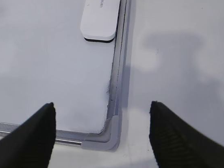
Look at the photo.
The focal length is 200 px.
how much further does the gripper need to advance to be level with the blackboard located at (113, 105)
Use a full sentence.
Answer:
In the pointing direction, the distance still to close between the jaws and the blackboard located at (113, 105) is 0.146 metres.
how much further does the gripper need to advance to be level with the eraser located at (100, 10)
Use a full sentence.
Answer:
In the pointing direction, the distance still to close between the jaws and the eraser located at (100, 10) is 0.260 metres.
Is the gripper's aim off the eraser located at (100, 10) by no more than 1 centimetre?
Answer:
no
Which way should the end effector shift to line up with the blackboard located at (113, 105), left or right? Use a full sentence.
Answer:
Relative to the gripper, the blackboard located at (113, 105) is on the right.
